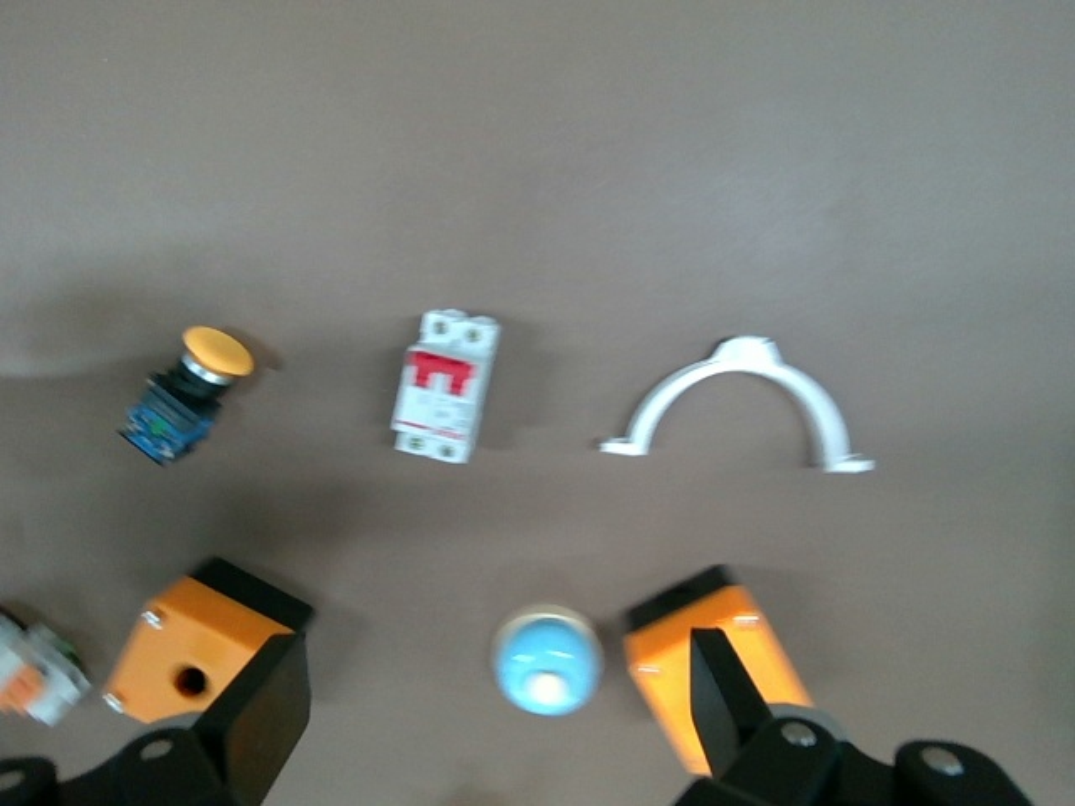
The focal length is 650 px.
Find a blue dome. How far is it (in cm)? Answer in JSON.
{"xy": [546, 660], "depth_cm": 37.6}
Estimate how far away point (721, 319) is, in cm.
37.6
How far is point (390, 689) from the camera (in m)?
0.425
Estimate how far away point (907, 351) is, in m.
0.377
